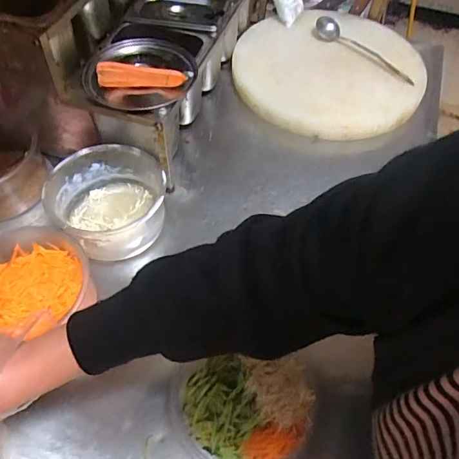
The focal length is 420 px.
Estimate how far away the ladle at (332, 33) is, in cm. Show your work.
Edge pixels: (316, 21), (413, 86)
Actual span ~ 26.0 cm
Apparent span = sqrt((413 - 316)**2 + (86 - 21)**2) = 117 px
Distance from the camera = focal length * actual span / apparent span = 420 * 26.0 / 117 = 93.3 cm
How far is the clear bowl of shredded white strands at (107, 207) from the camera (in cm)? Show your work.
Edge pixels: (43, 203), (164, 203)
Actual span ~ 19.4 cm
Apparent span = 164 - 43 = 121 px
Distance from the camera = focal length * actual span / apparent span = 420 * 19.4 / 121 = 67.3 cm
